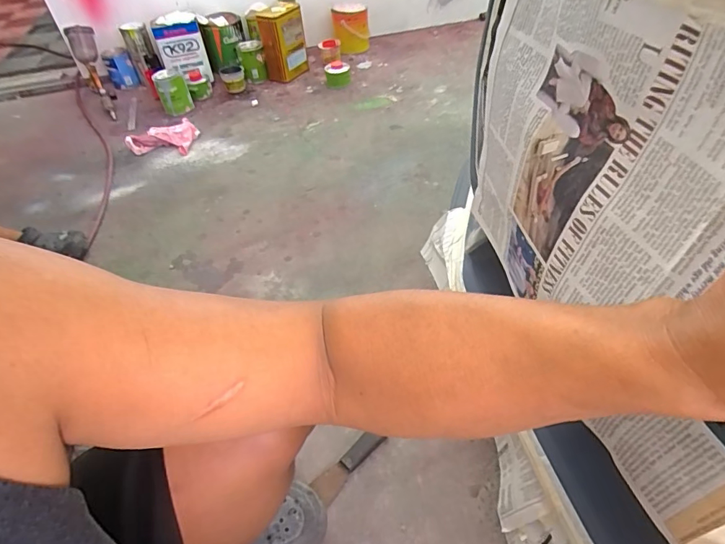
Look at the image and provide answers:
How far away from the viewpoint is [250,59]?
67.95 inches

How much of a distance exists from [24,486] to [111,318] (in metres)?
0.076

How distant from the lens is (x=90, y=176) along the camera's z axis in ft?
4.544

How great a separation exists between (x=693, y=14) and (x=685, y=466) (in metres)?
0.265

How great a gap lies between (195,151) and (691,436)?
58.63 inches

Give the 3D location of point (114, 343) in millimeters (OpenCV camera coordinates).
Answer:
(-113, 33, 204)

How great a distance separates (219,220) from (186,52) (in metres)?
0.884

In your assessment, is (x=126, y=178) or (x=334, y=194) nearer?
(x=334, y=194)

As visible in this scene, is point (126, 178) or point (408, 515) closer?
point (408, 515)

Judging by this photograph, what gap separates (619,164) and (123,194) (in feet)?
4.336

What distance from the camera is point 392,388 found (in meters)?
0.253

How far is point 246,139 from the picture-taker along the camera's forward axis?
147.5 cm

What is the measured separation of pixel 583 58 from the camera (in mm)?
322

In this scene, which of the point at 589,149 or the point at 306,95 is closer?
the point at 589,149

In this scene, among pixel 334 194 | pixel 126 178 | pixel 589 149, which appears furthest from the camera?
pixel 126 178

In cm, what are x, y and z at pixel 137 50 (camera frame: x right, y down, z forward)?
(-88.3, -87.1, 176.3)

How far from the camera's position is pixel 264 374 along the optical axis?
244mm

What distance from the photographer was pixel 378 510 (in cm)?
68.1

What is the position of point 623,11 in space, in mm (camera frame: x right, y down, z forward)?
(165, -165, 284)

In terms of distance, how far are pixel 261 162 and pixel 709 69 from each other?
1250 millimetres

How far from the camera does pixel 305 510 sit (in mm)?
635

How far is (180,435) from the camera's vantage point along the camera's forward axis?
232mm

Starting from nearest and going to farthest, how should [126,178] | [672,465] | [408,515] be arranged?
[672,465] < [408,515] < [126,178]
